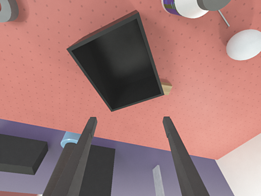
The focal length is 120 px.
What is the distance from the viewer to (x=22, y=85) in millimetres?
333

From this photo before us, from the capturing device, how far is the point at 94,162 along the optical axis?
1656 millimetres

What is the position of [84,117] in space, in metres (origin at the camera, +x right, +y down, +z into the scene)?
(-0.155, 0.064, 0.409)

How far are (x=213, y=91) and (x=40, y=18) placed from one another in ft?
1.47

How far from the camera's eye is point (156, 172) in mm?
2207

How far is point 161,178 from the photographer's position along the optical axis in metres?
2.08

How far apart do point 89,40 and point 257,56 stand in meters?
0.38

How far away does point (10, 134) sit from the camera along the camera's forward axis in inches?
65.48

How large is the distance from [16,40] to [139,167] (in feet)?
8.39

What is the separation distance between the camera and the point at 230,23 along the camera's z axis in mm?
247

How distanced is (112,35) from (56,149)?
86.49 inches

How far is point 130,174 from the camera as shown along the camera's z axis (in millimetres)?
2496

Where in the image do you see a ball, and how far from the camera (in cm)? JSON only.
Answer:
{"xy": [244, 45], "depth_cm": 22.5}

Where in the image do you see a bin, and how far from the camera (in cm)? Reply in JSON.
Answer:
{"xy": [119, 63], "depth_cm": 29.2}

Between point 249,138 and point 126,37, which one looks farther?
point 249,138

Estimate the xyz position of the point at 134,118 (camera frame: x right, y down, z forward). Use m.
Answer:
(0.012, 0.068, 0.414)

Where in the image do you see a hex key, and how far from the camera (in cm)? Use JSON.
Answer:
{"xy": [223, 18], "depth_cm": 23.8}

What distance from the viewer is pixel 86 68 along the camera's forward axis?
221 millimetres

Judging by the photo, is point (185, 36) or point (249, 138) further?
point (249, 138)

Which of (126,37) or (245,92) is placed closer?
(126,37)
